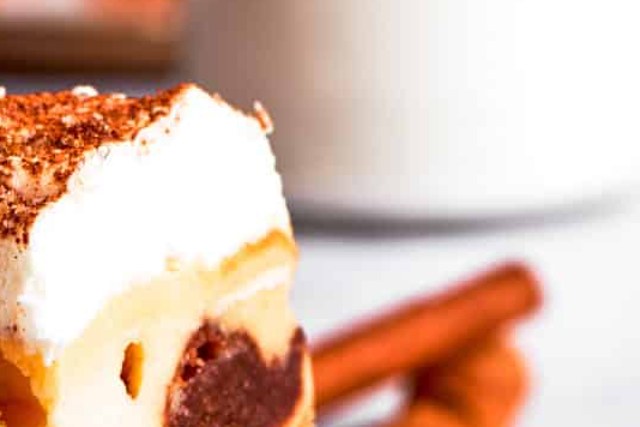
What's the depth of the cinnamon stick at (421, 332) in this frame in metres? Leave out the unit.
0.810
Which is further into the scene, the point at (255, 233) or the point at (489, 220)?
point at (489, 220)
How far away from the viewer does the point at (82, 222) sit in metres? Leave out the unit.
0.578
Distance of the point at (506, 97) from the lens in metres? Leave out the unit.
0.943
If you stretched a string from the point at (506, 97) straight to the cinnamon stick at (421, 332), how long would it be in metres? Leave out the unit.
0.140
Distance from the point at (255, 233) to the point at (82, 222) in metres? Leave out the unit.
0.042
